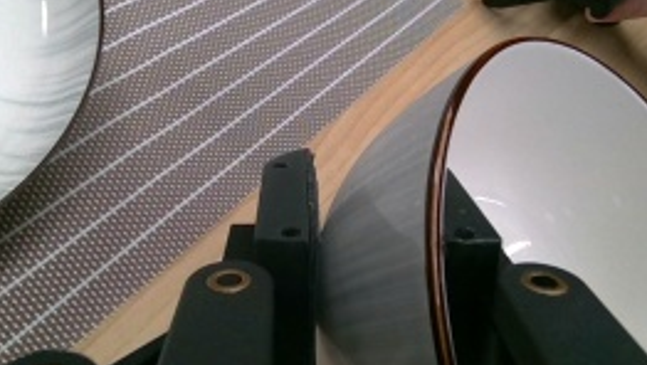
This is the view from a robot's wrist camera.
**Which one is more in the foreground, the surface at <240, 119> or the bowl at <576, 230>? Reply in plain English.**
Checking the surface at <240, 119> against the bowl at <576, 230>, the one with less depth is the bowl at <576, 230>.

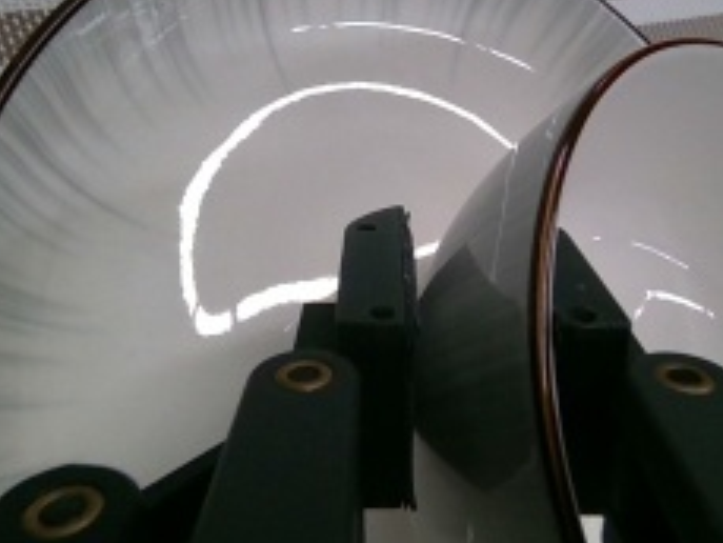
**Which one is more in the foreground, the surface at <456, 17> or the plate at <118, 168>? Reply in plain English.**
Checking the surface at <456, 17> against the plate at <118, 168>, the one with less depth is the plate at <118, 168>.

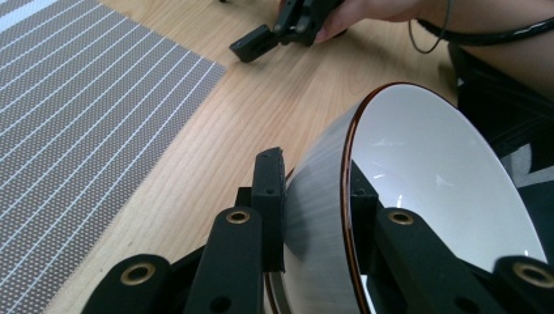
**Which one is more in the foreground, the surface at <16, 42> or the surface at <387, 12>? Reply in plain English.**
Checking the surface at <16, 42> against the surface at <387, 12>, the one with less depth is the surface at <16, 42>.

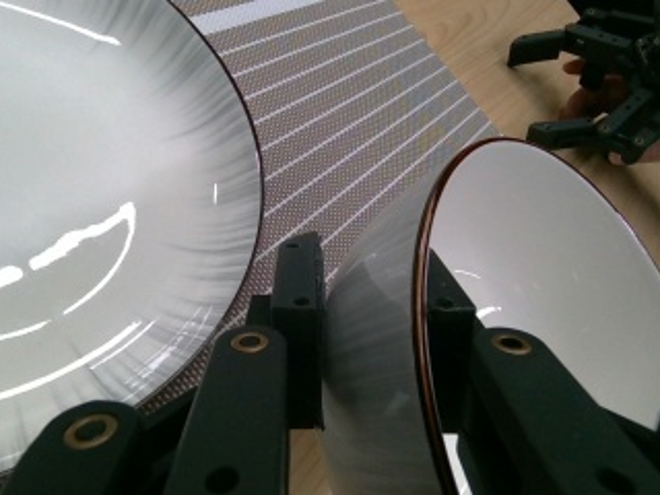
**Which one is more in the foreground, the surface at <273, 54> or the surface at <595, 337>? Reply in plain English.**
Checking the surface at <273, 54> against the surface at <595, 337>, the one with less depth is the surface at <595, 337>.

